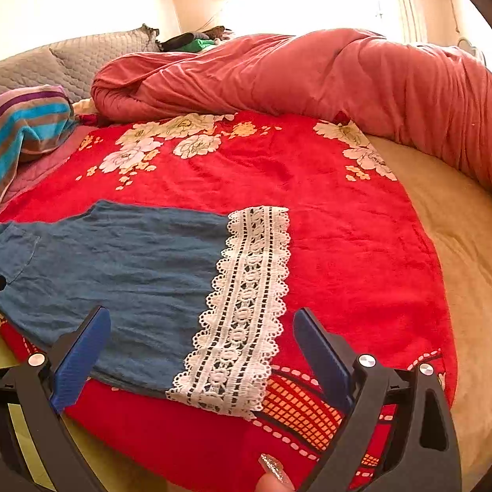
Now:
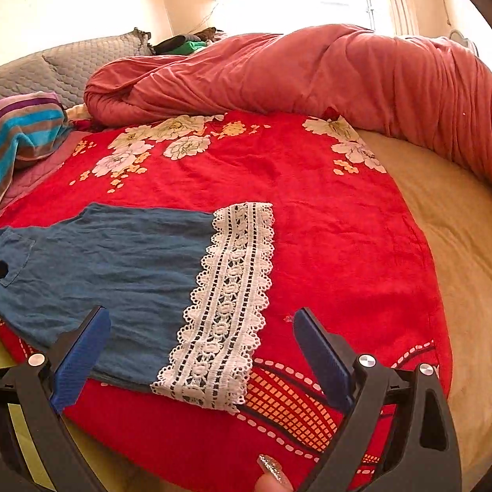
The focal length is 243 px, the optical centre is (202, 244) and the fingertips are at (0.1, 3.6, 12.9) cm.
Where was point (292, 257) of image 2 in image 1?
[307, 262]
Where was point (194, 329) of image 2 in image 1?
[210, 335]
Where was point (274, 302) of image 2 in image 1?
[291, 308]
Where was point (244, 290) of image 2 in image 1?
[261, 296]
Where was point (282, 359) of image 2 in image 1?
[299, 366]
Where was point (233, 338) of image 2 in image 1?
[252, 345]
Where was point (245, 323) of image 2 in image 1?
[263, 329]
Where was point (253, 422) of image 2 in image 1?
[269, 428]
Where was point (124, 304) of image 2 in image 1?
[136, 307]
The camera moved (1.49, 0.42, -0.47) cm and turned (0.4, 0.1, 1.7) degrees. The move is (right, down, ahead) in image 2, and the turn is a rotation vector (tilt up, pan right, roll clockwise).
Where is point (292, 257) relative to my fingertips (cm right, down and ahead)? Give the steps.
Same point in image 1: (307, 262)
Lens distortion: too large to triangulate
Depth ~ 22.6 cm
Right of the camera ~ 8.8 cm
Down from the camera ~ 1.3 cm
Offset = (right, down, depth) - fingertips = (8.8, 1.3, 22.6) - (0.1, 3.6, 12.9) = (8.7, -2.3, 9.7) cm
Would the fingertips close on that exact spot? no
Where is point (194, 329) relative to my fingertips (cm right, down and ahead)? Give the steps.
Same point in image 1: (210, 335)
Lens distortion: too large to triangulate
Depth ~ 19.0 cm
Right of the camera ~ -0.7 cm
Down from the camera ~ 7.0 cm
Offset = (right, down, depth) - fingertips = (-0.7, 7.0, 19.0) - (0.1, 3.6, 12.9) = (-0.8, 3.4, 6.1) cm
Would the fingertips close on that exact spot? no
